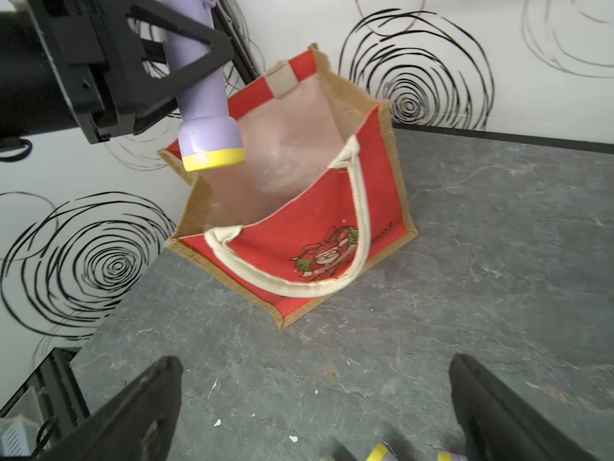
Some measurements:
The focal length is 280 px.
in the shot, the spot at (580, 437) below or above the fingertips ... below
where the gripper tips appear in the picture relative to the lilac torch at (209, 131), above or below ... below
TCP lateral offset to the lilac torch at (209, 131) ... 8.0 centimetres left
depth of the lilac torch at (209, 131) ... 20.2 centimetres
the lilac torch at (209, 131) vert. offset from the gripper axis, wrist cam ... 4.6 centimetres up
